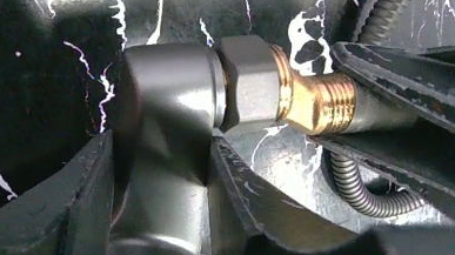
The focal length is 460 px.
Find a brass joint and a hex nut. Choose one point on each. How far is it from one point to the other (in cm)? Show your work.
Brass joint: at (318, 105), depth ≈ 14.3 cm
Hex nut: at (247, 55), depth ≈ 13.4 cm
Difference across the image ≈ 2.8 cm
Depth difference = 14.3 - 13.4 = 0.9 cm
Distance = √(difference across the image² + depth difference²) = √(2.8² + 0.9²) = 2.9 cm
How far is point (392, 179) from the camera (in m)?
0.153
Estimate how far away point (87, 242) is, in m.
0.099
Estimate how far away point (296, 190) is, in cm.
25.3
